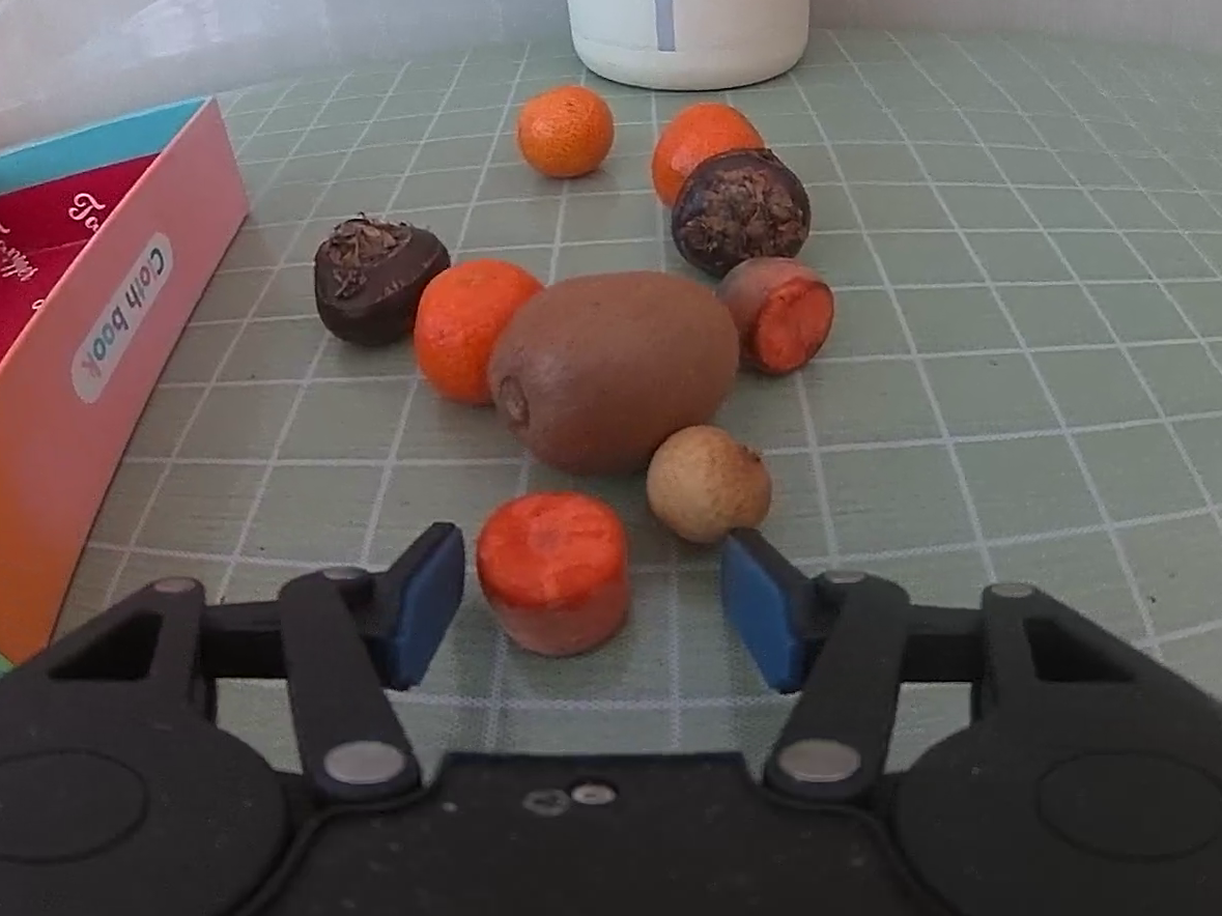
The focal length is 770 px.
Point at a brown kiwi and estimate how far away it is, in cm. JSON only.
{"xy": [603, 363], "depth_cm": 16.5}
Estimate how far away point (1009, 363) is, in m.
0.208
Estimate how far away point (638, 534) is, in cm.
17.8
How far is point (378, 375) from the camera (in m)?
0.231
